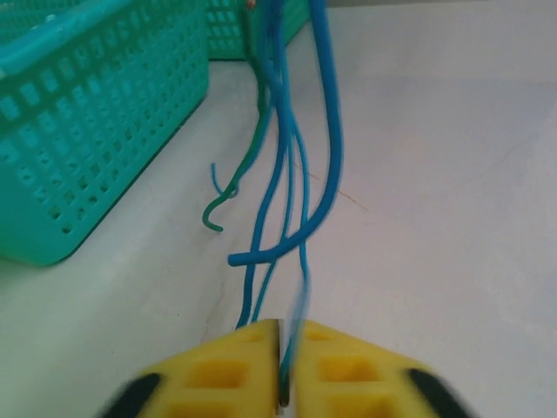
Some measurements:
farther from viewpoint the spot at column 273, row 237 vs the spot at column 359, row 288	spot at column 273, row 237
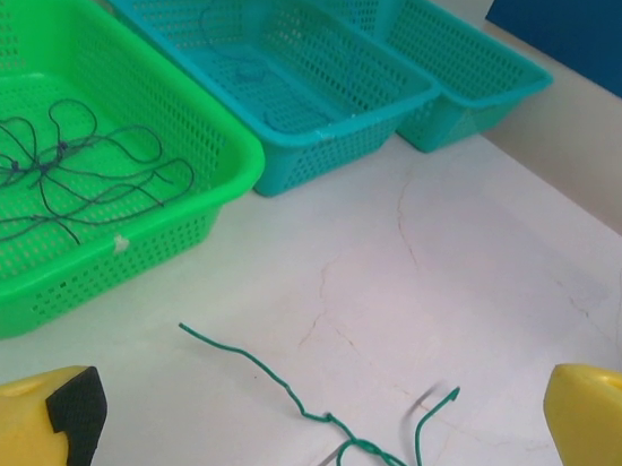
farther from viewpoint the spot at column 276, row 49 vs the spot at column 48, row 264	spot at column 276, row 49
